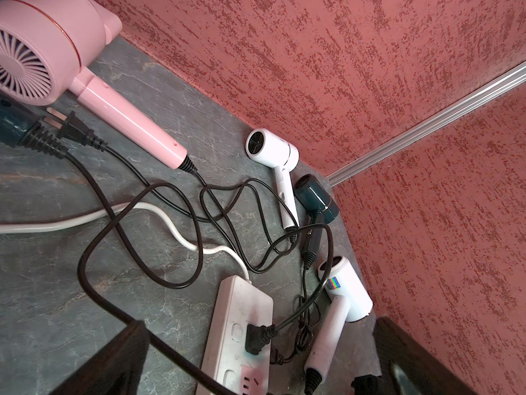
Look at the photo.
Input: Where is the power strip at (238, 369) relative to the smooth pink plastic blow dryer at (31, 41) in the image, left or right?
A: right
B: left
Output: A
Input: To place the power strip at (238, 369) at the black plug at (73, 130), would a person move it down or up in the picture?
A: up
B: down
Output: A
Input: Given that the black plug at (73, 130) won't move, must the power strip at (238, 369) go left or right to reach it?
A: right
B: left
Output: B
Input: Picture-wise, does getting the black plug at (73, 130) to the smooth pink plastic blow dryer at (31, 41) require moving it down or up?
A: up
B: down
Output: A
